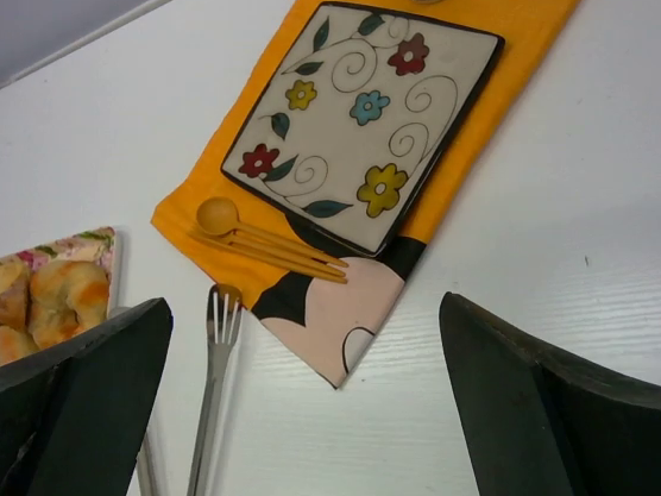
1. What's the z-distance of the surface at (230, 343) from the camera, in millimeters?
It's 429 mm away.
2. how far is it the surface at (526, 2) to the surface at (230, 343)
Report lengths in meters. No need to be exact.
Straight line: 0.38 m.
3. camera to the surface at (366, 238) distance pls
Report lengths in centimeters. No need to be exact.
I'd say 38 cm.
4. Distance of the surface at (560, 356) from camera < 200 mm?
Yes.
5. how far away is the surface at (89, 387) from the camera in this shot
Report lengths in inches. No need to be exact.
Its depth is about 4 in.
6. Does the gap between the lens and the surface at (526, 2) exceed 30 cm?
Yes.
